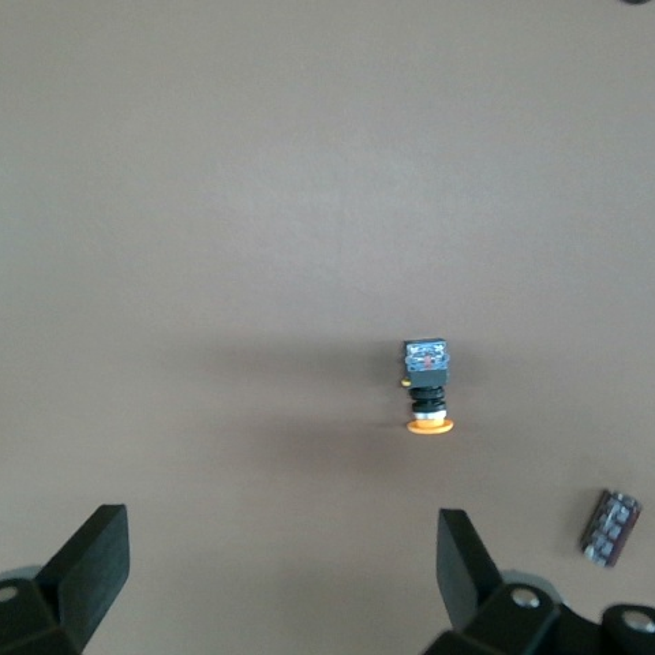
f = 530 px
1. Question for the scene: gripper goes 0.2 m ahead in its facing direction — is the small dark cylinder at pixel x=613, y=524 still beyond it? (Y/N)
Y
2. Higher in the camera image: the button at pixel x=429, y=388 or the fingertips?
The button at pixel x=429, y=388
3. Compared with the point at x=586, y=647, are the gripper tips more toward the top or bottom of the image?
Top
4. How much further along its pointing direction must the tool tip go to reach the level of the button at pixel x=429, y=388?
~28.8 cm
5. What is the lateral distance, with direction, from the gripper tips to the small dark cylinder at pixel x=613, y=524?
Right by 26.6 cm
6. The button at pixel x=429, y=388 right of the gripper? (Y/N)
Y
